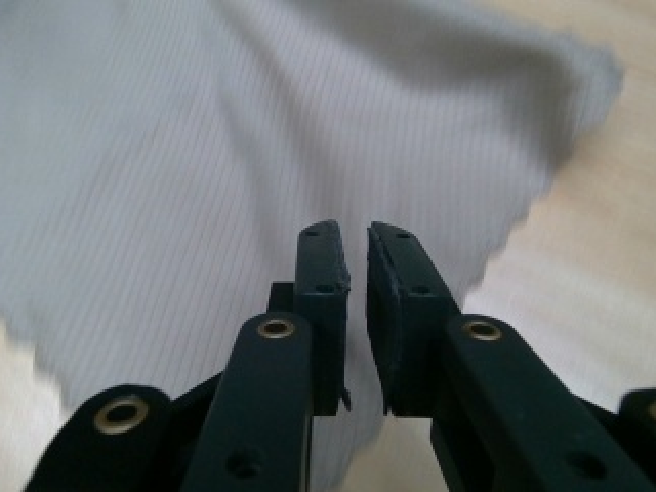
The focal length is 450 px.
From where this photo was taken, how far away is the surface at (113, 48)? (in centimeters) Reply in plain English.

I'd estimate 18cm.

how far is it the surface at (113, 48) to the surface at (195, 62)
(in centimeters) Reply in plain English.

approx 4cm

So which is further, the surface at (285, 142) or the surface at (474, 341)? Reply in plain English.

I think the surface at (285, 142).

What's the z-distance of the surface at (441, 187) from the camera? (in centimeters) Reply in plain English.

Around 15cm.

Please tell me the depth of the surface at (195, 62) as seen from the camera. (in centimeters) Reply in plain English.

Estimated at 17cm.

So is the surface at (447, 130) further from the camera than 31cm, would you say?

No.

distance camera the surface at (87, 345)
(in centimeters) Reply in plain English.

It's about 13cm away.

